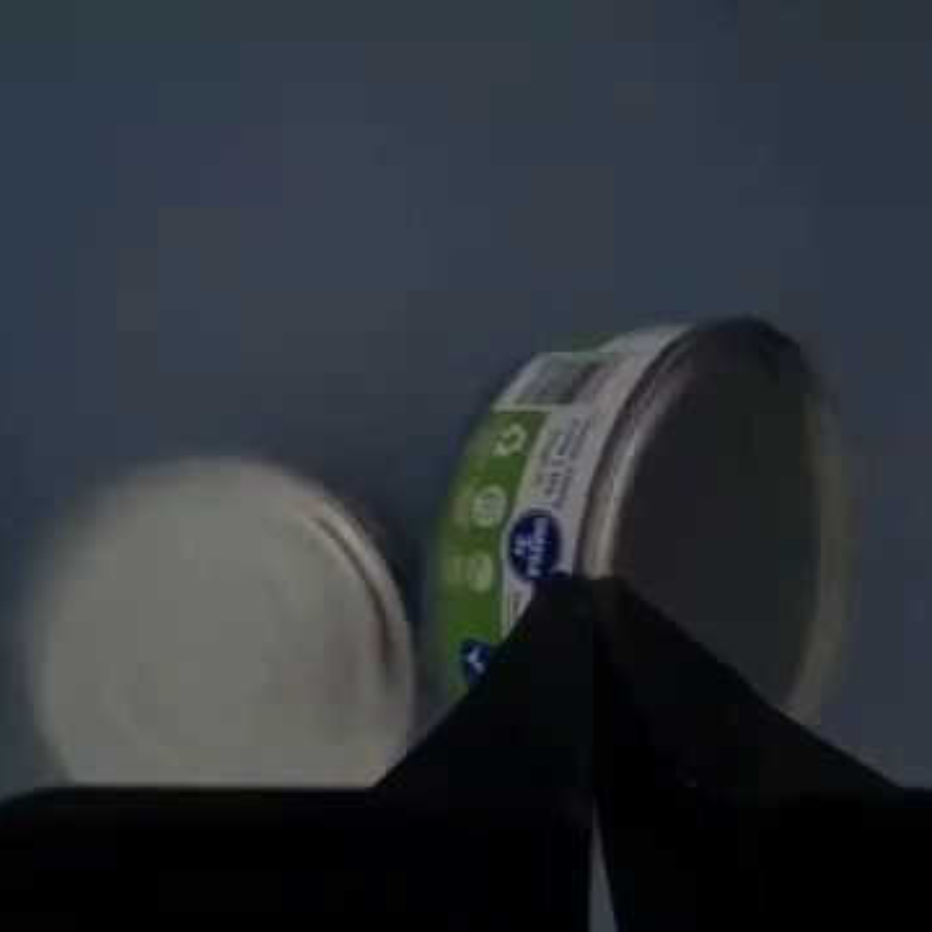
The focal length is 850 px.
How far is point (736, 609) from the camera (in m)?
0.129
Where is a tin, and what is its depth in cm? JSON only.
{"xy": [653, 464], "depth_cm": 11.6}
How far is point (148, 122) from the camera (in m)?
0.214
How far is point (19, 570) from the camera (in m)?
0.207
